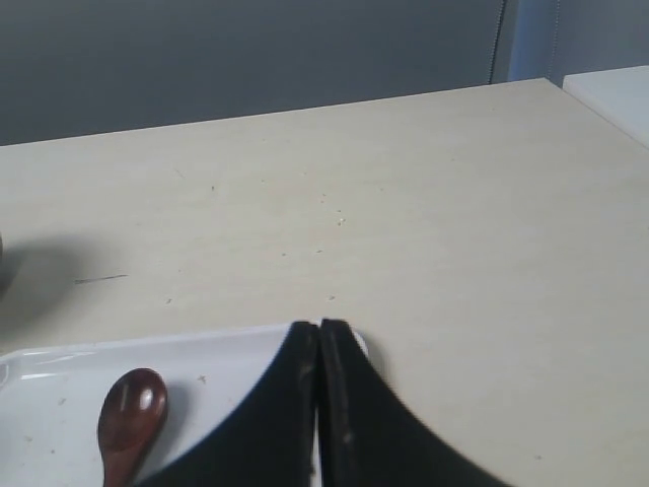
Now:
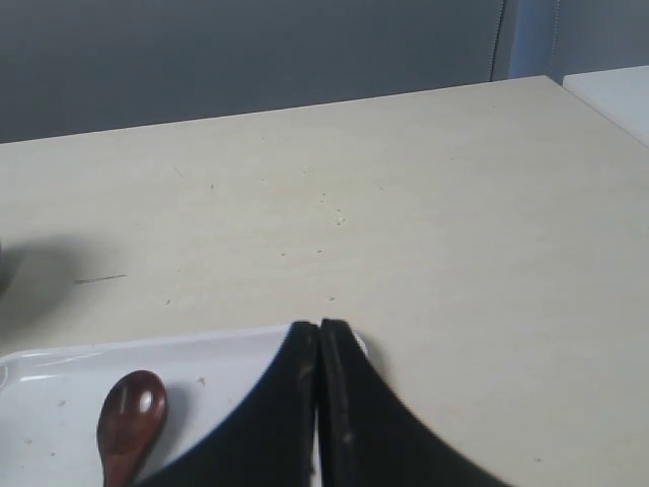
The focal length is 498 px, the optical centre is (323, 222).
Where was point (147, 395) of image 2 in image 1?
[148, 392]
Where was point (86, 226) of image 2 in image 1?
[87, 226]
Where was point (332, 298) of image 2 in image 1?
[332, 297]
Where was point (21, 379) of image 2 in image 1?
[22, 378]
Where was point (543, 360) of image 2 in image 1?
[542, 359]
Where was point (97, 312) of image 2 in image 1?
[98, 312]
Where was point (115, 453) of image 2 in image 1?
[115, 450]
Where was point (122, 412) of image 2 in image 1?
[122, 409]
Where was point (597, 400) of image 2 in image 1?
[597, 398]
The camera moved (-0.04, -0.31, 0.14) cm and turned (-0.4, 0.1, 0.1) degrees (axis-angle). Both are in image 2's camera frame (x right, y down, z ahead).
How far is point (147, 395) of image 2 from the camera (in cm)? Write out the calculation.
Same point in image 1: (148, 392)
Lens distortion: small
With the camera's turn undone = (148, 392) rotated by (0.4, -0.1, -0.1) degrees = (148, 389)
Parallax in y = 389 - 395 = -6 px, too small to triangulate
Depth by eye: about 30.2 cm
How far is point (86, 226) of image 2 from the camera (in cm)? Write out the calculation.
Same point in image 1: (87, 226)
Lens distortion: small
With the camera's turn undone = (87, 226) rotated by (0.4, -0.1, -0.1) degrees = (86, 223)
Parallax in y = 223 - 226 = -3 px, too small to triangulate
Depth by eye: about 48.4 cm
